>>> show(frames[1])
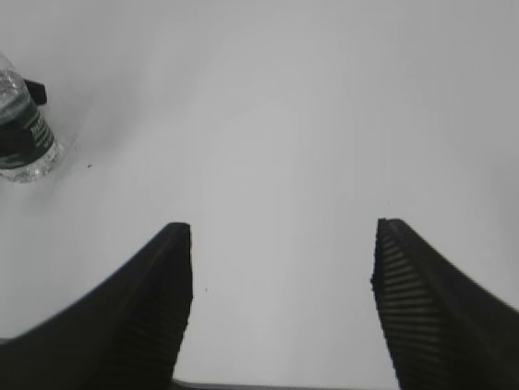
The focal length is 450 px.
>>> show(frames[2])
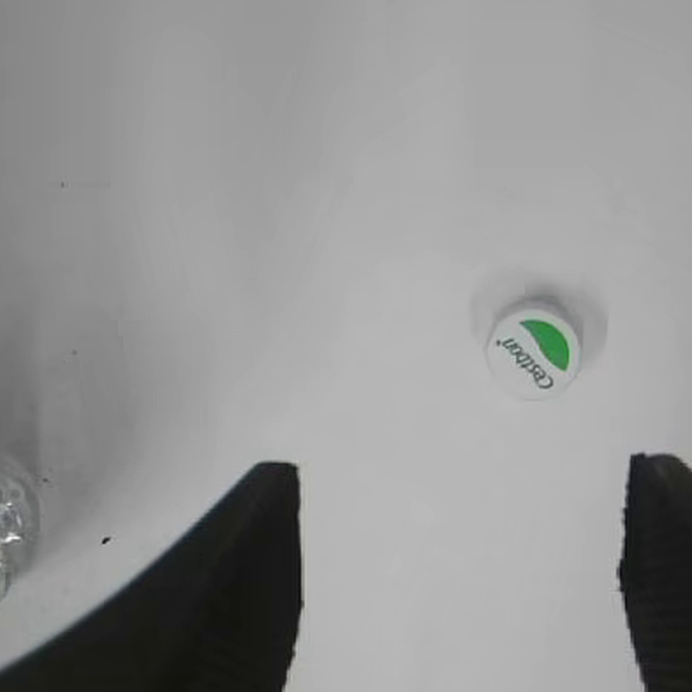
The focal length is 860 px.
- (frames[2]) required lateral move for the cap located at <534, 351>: Right
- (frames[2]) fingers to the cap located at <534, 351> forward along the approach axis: 15.5 cm
